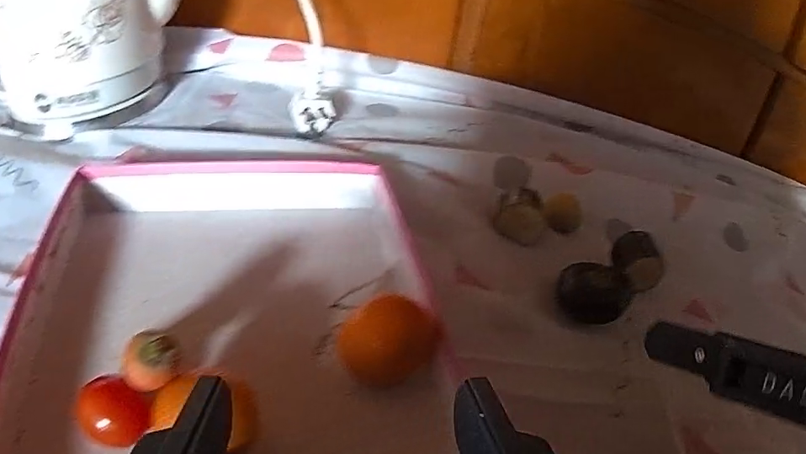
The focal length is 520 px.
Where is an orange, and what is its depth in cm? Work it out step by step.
Pixel: (388, 341)
Edges: (342, 368), (432, 312)
Span in the image = sqrt((432 - 342)^2 + (368 - 312)^2) = 106 px
Real span: about 4.5 cm
Depth = focal length * real span / span in the image = 520 * 4.5 / 106 = 22.1 cm
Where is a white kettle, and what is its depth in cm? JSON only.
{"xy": [72, 17], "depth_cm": 31.8}
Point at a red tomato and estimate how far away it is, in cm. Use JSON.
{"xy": [112, 413], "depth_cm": 16.8}
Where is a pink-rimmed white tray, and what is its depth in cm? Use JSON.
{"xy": [194, 173], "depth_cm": 29.4}
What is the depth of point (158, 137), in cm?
35.1
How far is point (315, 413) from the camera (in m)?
0.21
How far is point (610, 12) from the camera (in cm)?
42.8
